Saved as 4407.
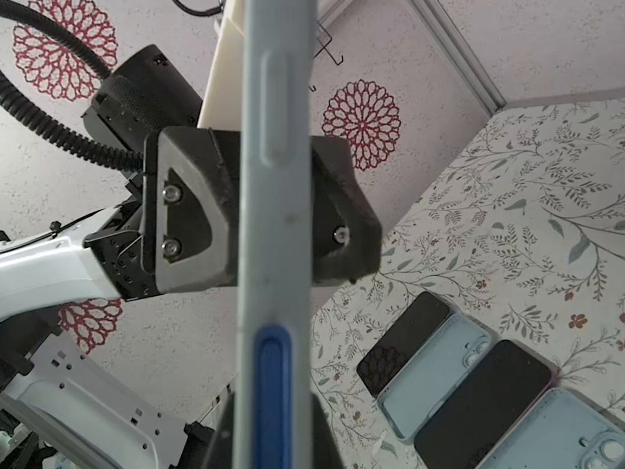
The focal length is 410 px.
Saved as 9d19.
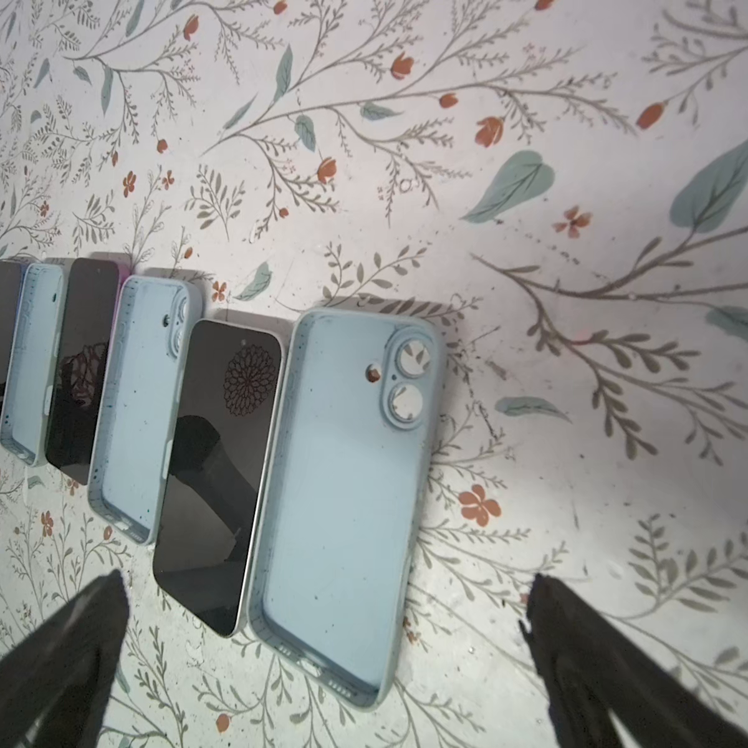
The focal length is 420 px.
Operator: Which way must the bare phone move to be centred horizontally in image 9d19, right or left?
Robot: Right
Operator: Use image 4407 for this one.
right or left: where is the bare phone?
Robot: Right
